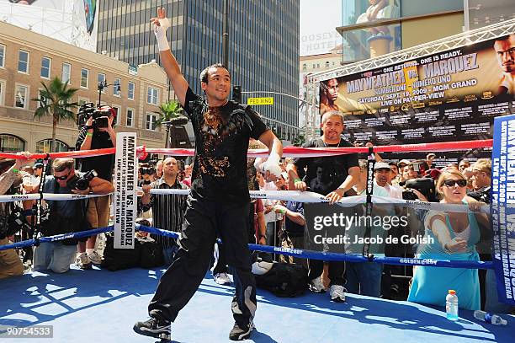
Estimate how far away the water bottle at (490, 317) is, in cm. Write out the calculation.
Edge pixels: (473, 313), (507, 322)
Physical size ≈ 29.7 cm
Apparent size = √((507 - 473)² + (322 - 313)²) = 35 px
Focal length ≈ 360 px
Depth = focal length × physical size / apparent size = 360 × 29.7 / 35 = 305.5 cm
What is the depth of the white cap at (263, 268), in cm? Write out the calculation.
Edge pixels: (251, 264), (272, 265)
Physical size ≈ 23.2 cm
Apparent size = √((272 - 251)² + (265 - 264)²) = 21 px
Depth = focal length × physical size / apparent size = 360 × 23.2 / 21 = 397.7 cm
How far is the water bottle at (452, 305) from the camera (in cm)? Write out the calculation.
Edge pixels: (452, 289), (452, 320)
Physical size ≈ 26.9 cm
Apparent size = 320 - 289 = 31 px
Depth = focal length × physical size / apparent size = 360 × 26.9 / 31 = 312.4 cm
